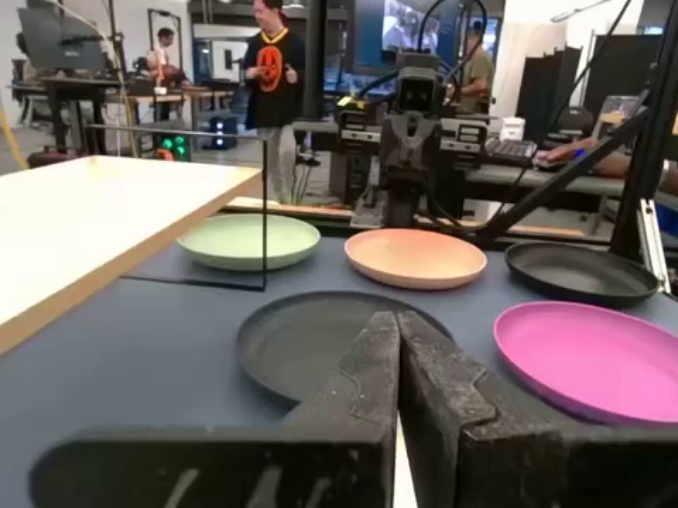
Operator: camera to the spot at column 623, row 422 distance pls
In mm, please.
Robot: 318 mm
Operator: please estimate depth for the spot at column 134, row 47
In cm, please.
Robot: 416.0 cm
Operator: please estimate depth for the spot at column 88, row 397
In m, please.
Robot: 0.351 m
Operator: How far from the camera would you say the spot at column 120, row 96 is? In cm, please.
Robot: 356.4 cm
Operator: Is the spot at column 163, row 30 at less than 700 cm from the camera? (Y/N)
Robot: Y
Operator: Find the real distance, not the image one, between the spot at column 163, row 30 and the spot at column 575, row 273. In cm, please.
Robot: 446.4 cm
